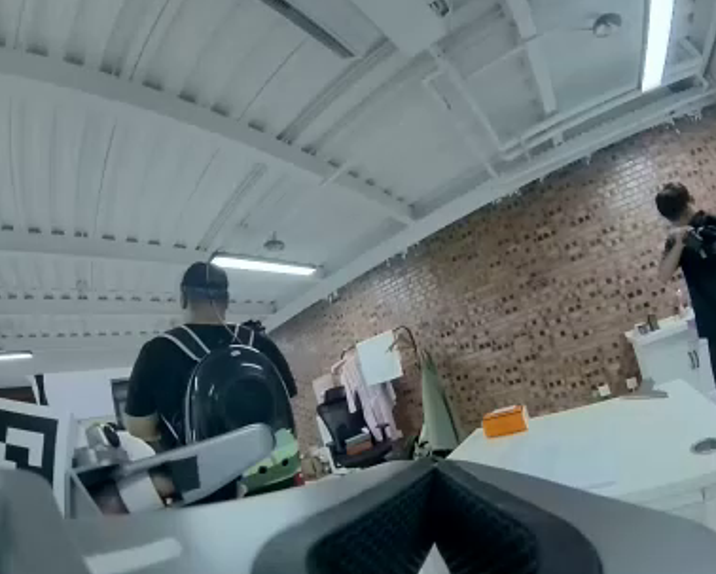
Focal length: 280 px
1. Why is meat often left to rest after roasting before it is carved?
Resting lets the juices settle back through the meat so that less runs out when it is cut.
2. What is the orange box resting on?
The orange box is on a white table.
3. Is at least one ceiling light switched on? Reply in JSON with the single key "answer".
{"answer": "yes"}
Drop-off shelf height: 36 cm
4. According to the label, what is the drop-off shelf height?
36 cm
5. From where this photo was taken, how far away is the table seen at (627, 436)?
40 cm.
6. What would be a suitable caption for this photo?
Two people in dark tops stand in a workspace with a brick wall and a white ceiling.
